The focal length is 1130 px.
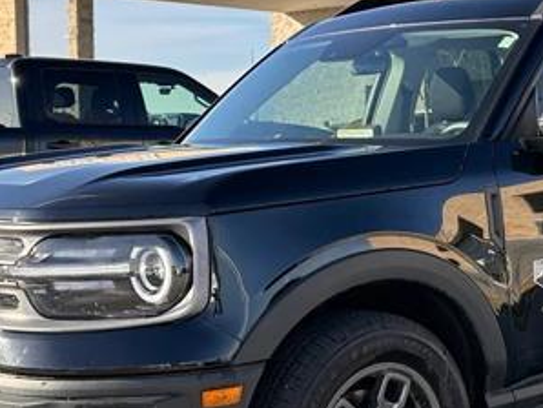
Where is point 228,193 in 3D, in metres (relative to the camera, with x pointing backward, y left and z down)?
(-3.22, 0.12, -0.03)

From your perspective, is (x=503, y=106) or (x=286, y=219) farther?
(x=503, y=106)

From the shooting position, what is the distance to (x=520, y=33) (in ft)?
13.5

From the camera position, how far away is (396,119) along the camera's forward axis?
4.13 m

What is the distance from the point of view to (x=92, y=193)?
3242mm

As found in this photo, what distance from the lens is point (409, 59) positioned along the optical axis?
439 cm

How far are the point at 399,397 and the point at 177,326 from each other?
2.81 ft

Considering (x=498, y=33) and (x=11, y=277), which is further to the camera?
(x=498, y=33)

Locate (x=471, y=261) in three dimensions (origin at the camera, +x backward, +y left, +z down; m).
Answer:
(-3.66, -0.65, 0.19)

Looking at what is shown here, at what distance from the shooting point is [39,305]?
3.19 meters

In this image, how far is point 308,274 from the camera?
10.7 ft

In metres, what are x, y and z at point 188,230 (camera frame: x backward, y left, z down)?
(-3.14, 0.23, 0.07)

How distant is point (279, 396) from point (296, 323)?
215 millimetres

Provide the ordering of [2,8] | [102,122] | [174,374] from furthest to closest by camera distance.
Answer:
[2,8], [102,122], [174,374]

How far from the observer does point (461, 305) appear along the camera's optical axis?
11.9 feet

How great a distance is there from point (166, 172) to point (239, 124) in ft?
4.10

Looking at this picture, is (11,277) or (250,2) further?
(250,2)

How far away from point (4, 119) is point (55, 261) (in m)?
7.04

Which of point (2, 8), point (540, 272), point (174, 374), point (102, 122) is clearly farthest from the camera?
point (2, 8)

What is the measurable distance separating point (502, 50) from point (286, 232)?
1.33 meters

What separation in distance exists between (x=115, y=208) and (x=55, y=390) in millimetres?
517

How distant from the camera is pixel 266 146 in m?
4.03

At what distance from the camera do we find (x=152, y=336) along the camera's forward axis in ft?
10.1
